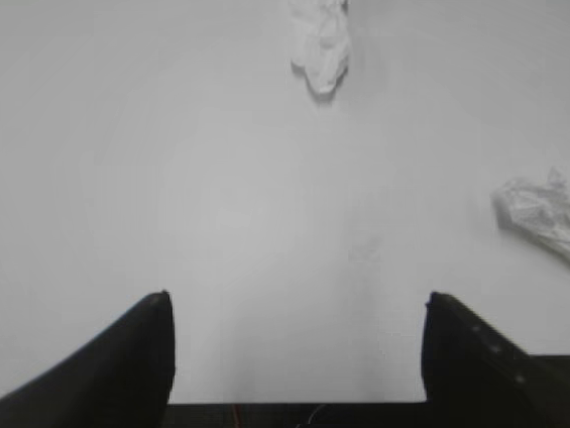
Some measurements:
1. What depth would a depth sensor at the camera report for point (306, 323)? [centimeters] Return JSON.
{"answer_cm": 28.5}
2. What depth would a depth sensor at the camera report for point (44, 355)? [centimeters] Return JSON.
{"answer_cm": 27.7}
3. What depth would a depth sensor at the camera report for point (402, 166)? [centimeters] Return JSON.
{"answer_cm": 30.5}
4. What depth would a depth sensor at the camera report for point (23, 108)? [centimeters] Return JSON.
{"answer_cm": 30.4}
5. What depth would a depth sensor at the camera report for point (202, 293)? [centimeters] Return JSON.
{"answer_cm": 28.6}
